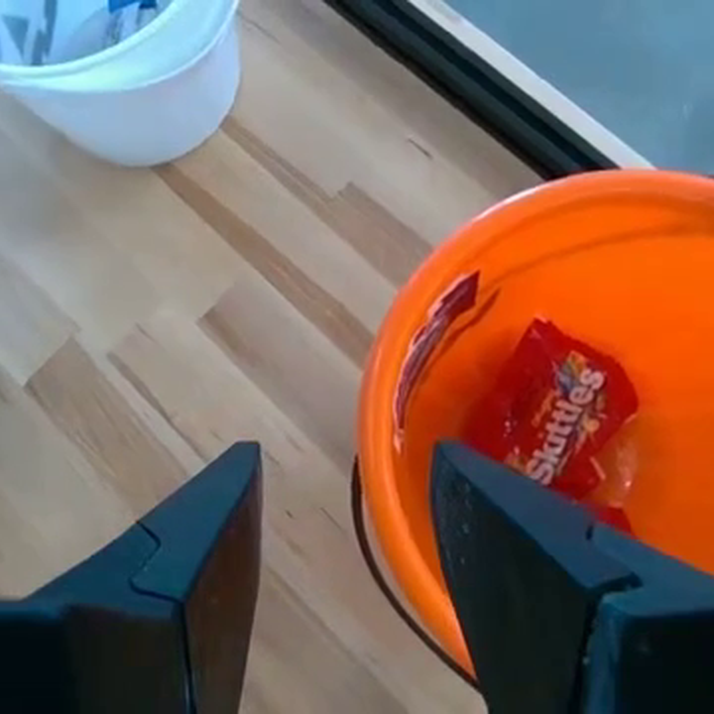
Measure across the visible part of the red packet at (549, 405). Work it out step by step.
Real span ≈ 5.7 cm
Edges: (500, 377), (610, 441)
Span in the image = √((610 − 500)² + (441 − 377)²) = 127 px
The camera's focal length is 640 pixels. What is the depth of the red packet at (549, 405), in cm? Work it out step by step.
Distance from the camera = focal length × real span / span in the image = 640 × 5.7 / 127 = 28.7 cm
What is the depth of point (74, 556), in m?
0.328
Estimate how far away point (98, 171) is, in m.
0.366
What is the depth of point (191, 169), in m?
0.361
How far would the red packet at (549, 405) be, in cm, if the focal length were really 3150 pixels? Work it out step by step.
Distance from the camera = focal length × real span / span in the image = 3150 × 5.7 / 127 = 141.4 cm
